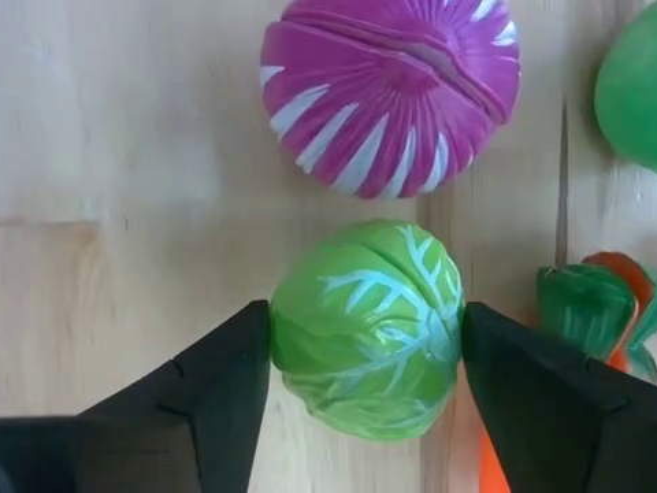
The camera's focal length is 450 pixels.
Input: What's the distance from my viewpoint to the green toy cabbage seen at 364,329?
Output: 0.095 meters.
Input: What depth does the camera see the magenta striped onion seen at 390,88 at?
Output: 0.088 meters.
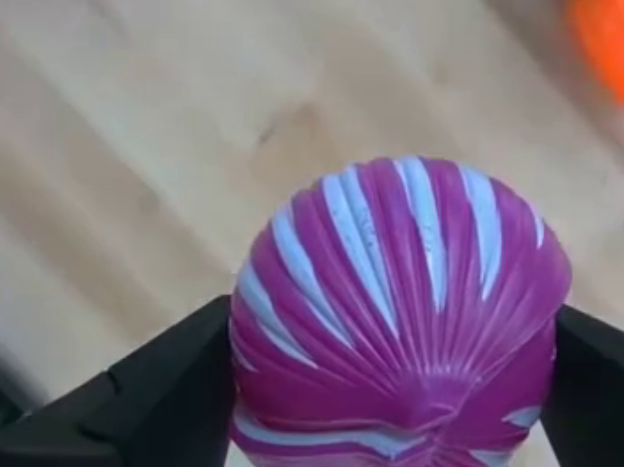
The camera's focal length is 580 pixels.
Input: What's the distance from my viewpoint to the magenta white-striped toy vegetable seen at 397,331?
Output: 0.079 meters.
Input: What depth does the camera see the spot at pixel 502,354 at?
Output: 0.082 meters.
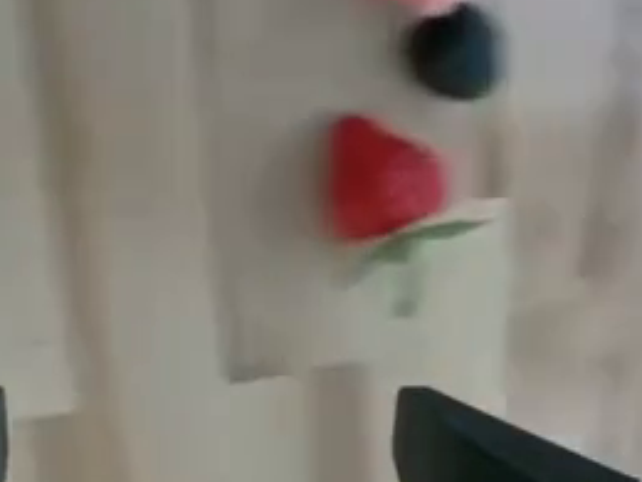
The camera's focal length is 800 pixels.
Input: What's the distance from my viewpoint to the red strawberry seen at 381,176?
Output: 0.226 meters.
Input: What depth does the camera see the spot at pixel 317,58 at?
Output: 0.236 meters.
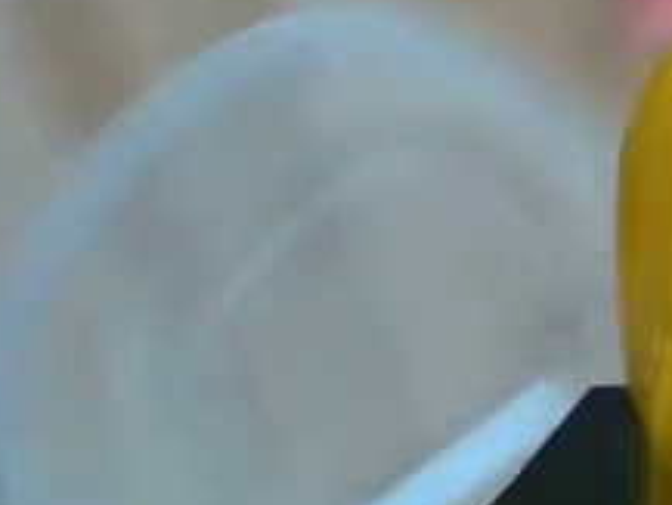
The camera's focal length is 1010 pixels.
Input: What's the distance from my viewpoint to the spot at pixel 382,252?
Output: 0.270 meters.
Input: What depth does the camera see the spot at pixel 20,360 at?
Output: 0.334 meters.
